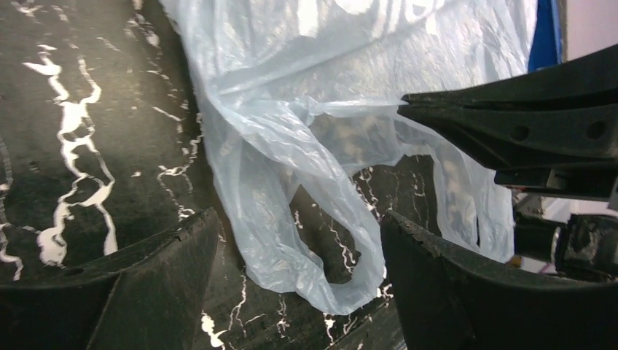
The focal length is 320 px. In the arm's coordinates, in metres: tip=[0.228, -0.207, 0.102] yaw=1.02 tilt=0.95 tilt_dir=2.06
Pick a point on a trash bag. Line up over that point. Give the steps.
Trash bag: pixel (299, 62)
Where the gripper would land: (228, 193)
Error right in the picture ~ 0.057 m
Error up in the picture ~ 0.096 m
Picture right, in the arm's axes = (cos(yaw), sin(yaw)) = (cos(1.02), sin(1.02)) = (0.523, 0.852)
Picture up, in the arm's axes = (-sin(yaw), cos(yaw)) = (-0.852, 0.523)
Move = error right * picture right + error up * picture up = 0.057 * (0.523, 0.852) + 0.096 * (-0.852, 0.523) = (-0.052, 0.099) m
Target = tip + move = (0.228, -0.207) + (-0.052, 0.099) = (0.176, -0.108) m
Distance to move = sqrt((-0.052)**2 + 0.099**2) = 0.112 m
Lined up to begin with (within 0.02 m)? 0.112 >= 0.02, so no
